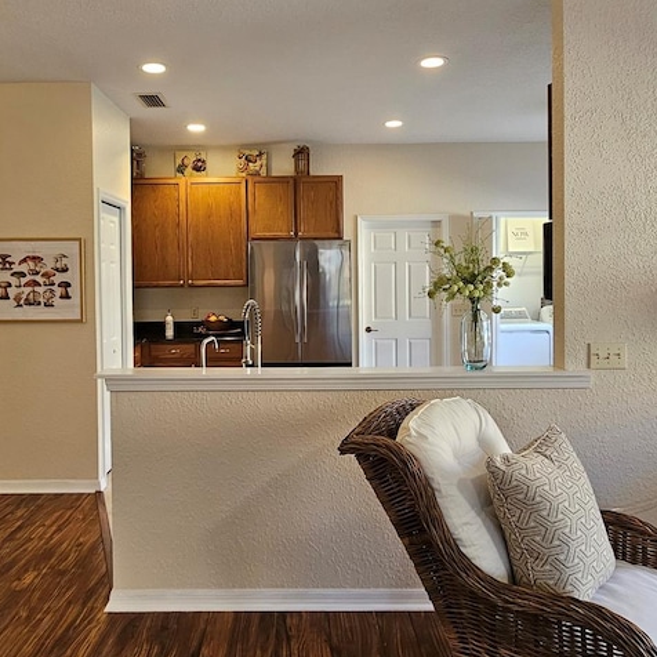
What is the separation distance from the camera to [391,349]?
228 inches

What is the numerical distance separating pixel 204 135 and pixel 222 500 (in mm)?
3534

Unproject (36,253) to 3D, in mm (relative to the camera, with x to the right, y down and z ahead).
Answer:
(-1817, -468, 3490)

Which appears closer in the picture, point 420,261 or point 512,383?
point 512,383

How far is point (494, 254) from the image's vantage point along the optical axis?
232 inches

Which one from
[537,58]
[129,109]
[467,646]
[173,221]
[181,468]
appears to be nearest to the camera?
[467,646]

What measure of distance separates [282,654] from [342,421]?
0.84 meters

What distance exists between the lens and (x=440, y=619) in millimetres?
1680

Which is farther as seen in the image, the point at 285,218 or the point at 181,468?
the point at 285,218

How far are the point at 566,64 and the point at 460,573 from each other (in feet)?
6.45

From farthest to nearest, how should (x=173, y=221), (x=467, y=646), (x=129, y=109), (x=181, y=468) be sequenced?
(x=173, y=221), (x=129, y=109), (x=181, y=468), (x=467, y=646)

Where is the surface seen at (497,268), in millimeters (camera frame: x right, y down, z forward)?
(686, -250, 2429)

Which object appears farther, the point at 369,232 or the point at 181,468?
the point at 369,232

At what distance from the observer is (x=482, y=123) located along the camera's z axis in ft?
15.8

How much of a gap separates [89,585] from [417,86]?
3388 millimetres

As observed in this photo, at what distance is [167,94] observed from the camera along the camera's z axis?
3.74 metres

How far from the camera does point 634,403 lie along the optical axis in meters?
2.47

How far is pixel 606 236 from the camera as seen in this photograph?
242cm

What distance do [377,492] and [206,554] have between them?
1.03m

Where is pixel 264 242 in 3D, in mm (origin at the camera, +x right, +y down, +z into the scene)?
(-579, -778, 5167)

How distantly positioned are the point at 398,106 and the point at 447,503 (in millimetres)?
3361

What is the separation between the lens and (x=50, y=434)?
11.8 ft

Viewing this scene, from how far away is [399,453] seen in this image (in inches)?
63.6
